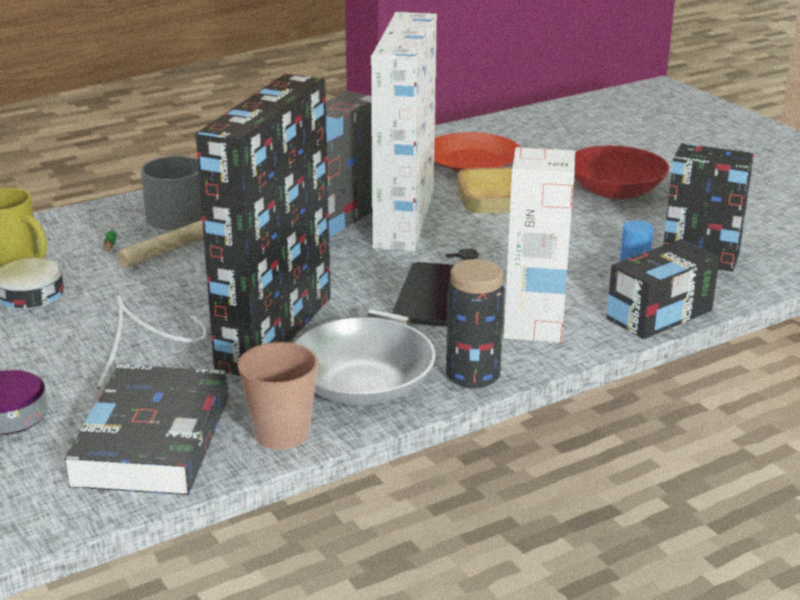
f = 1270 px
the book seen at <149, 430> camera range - 4ft
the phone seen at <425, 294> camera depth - 5ft
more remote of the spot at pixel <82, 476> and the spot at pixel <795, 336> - the spot at pixel <795, 336>
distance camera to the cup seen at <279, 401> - 4ft
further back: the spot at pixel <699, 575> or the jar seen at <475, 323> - the spot at pixel <699, 575>
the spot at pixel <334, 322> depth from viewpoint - 5ft
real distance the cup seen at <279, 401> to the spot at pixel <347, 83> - 5ft
